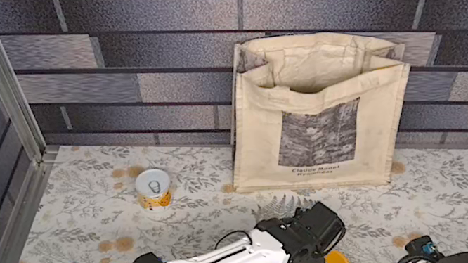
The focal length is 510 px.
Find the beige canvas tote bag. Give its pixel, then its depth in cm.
(317, 110), 95.0 cm
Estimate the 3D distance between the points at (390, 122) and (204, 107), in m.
0.427
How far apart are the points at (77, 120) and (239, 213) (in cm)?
45.7
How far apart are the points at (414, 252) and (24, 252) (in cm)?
77.9
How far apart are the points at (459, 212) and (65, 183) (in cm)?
88.9
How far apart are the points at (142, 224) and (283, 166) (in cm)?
32.8
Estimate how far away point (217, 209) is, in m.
1.121
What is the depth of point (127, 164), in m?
1.207
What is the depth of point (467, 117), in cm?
121.7
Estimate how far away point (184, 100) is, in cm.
116.9
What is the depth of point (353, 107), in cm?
100.3
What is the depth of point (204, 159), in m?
1.217
